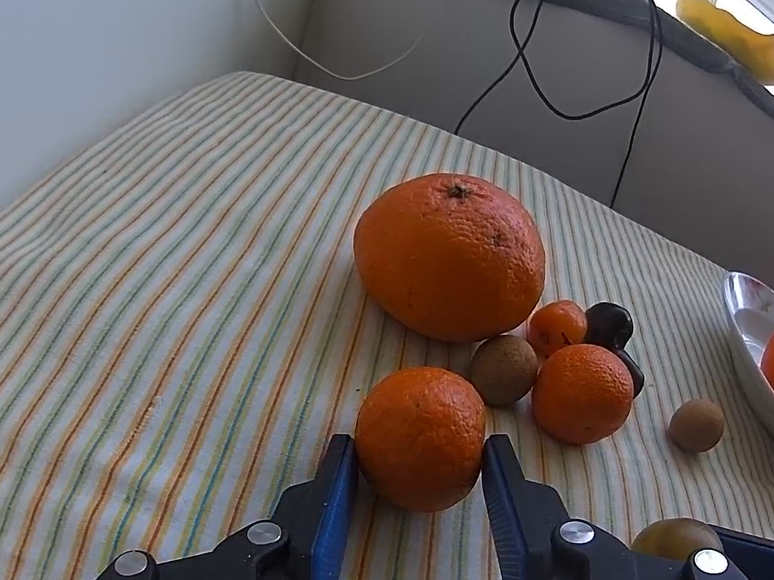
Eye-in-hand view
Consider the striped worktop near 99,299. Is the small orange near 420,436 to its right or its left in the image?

Right

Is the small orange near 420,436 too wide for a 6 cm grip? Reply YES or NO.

NO

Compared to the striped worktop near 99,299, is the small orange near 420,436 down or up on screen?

Down

